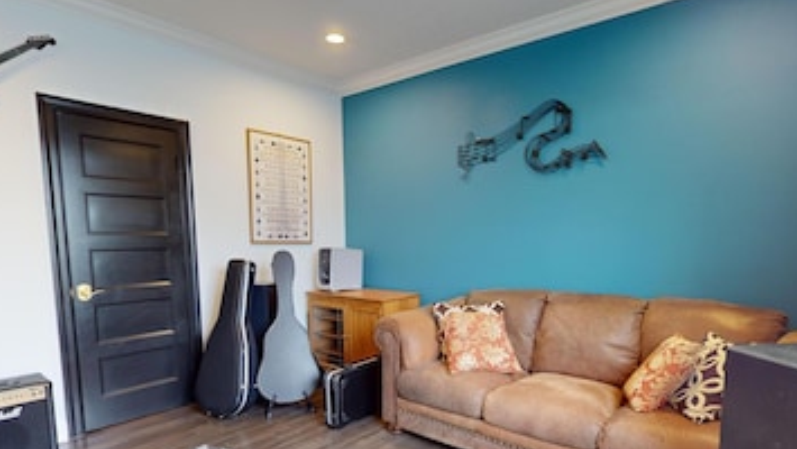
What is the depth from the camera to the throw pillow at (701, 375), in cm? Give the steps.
Edges: (728, 341), (685, 418)
Actual size across the view ≈ 37.7 cm
Size in pixels = sqrt((728 - 685)^2 + (418 - 341)^2) = 88 px
Focal length ≈ 470 px
Depth = focal length * actual size / size in pixels = 470 * 37.7 / 88 = 201.4 cm
